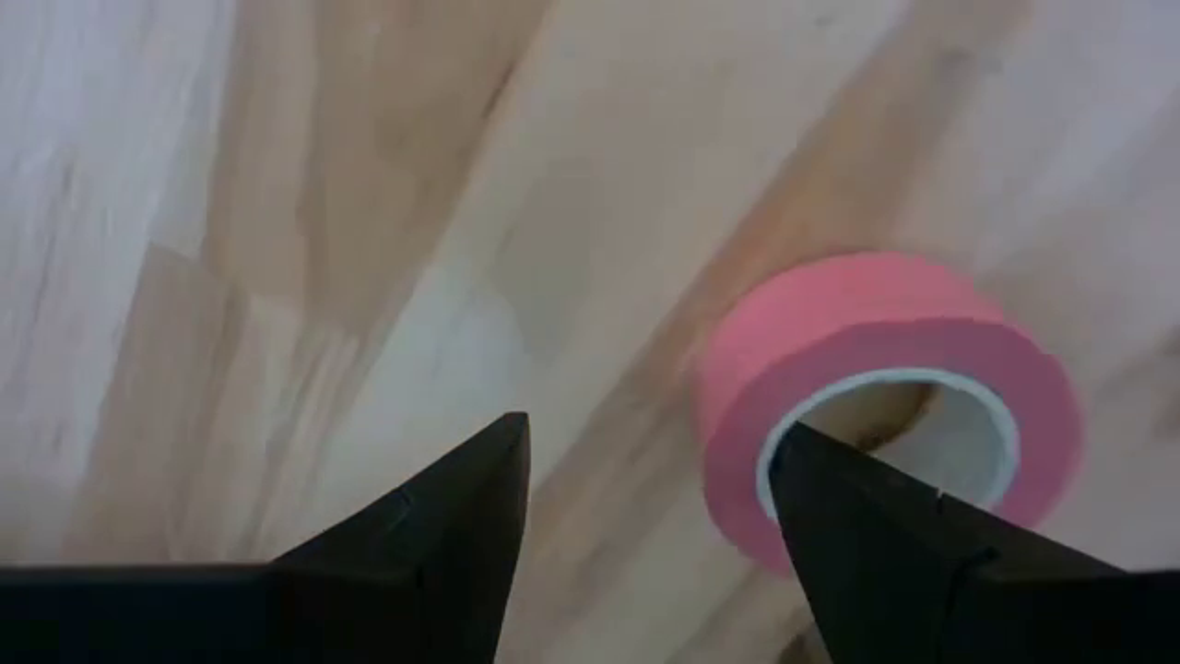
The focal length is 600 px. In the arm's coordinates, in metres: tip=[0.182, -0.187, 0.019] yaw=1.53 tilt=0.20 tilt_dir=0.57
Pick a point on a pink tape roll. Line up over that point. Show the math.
Pink tape roll: at (885, 377)
Going straight down, the gripper lands at: (640, 408)
Error right in the picture ≈ 0.031 m
Error up in the picture ≈ 0.021 m
Picture right, in the arm's axes = (cos(yaw), sin(yaw)) = (cos(1.53), sin(1.53)) = (0.041, 0.999)
Picture up, in the arm's axes = (-sin(yaw), cos(yaw)) = (-0.999, 0.041)
Move = error right × picture right + error up × picture up = 0.031 × (0.041, 0.999) + 0.021 × (-0.999, 0.041) = (-0.020, 0.032) m
Goal = tip + move = (0.182, -0.187) + (-0.020, 0.032) = (0.162, -0.155) m
Length of the move = √((-0.020)² + 0.032²) = 0.038 m
Lined up to begin with (within 0.02 m)? 0.038 ≥ 0.02, so no
